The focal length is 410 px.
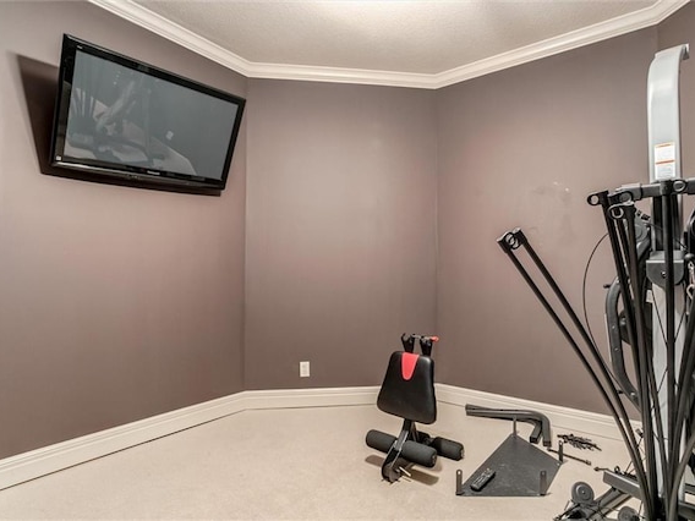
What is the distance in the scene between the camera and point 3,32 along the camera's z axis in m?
1.98

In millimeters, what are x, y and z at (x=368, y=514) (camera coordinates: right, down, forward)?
(95, 1105, 1792)

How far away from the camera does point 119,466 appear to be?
7.32 feet

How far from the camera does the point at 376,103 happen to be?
3.24 metres

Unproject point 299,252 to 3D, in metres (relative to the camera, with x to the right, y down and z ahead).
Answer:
(-0.37, -0.06, 3.15)

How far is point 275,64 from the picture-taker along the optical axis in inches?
122

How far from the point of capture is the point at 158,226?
103 inches

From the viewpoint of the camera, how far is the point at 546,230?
278 centimetres

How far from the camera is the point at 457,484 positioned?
6.39ft

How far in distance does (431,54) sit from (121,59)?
197 cm

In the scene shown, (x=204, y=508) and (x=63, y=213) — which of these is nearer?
(x=204, y=508)

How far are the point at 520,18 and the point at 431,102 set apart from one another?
910 millimetres

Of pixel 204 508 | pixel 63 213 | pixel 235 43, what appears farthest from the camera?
pixel 235 43

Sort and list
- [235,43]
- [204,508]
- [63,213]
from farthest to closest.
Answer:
1. [235,43]
2. [63,213]
3. [204,508]

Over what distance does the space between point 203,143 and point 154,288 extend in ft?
3.14

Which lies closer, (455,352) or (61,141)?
(61,141)

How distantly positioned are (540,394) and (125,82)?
3.14 meters

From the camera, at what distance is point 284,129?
3159 mm

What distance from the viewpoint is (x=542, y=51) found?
2773 mm

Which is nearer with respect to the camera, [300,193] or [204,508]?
[204,508]

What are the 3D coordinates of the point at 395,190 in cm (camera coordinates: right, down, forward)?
(38, -56, 325)

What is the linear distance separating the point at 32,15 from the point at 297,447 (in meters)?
2.65

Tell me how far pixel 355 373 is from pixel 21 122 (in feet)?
8.31
